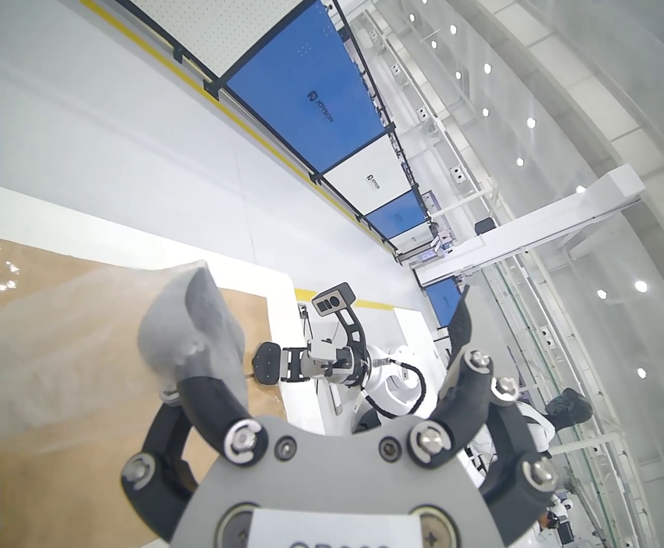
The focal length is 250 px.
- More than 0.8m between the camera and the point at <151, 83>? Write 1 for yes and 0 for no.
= 1
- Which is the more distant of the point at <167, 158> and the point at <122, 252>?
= point at <167, 158>
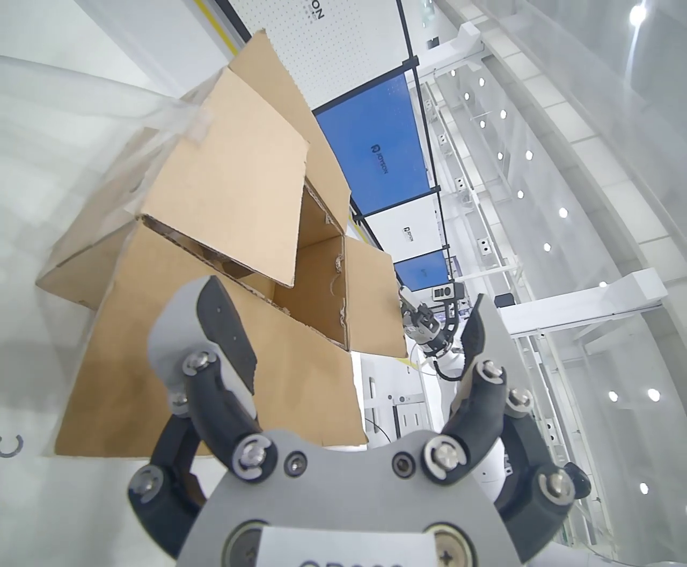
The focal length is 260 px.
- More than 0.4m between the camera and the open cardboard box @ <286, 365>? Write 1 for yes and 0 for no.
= 0
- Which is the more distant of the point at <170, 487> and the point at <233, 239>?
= point at <233, 239>
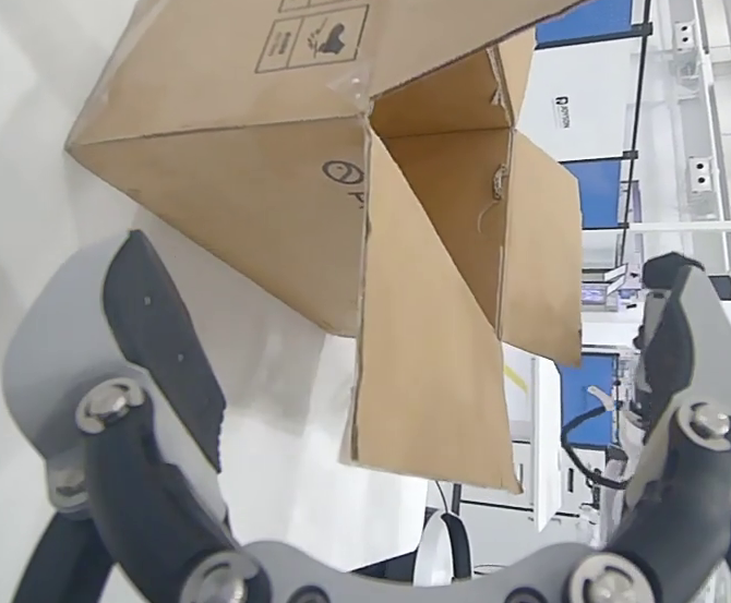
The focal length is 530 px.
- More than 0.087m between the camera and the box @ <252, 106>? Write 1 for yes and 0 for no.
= 1
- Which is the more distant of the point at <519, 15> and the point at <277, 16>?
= point at <277, 16>
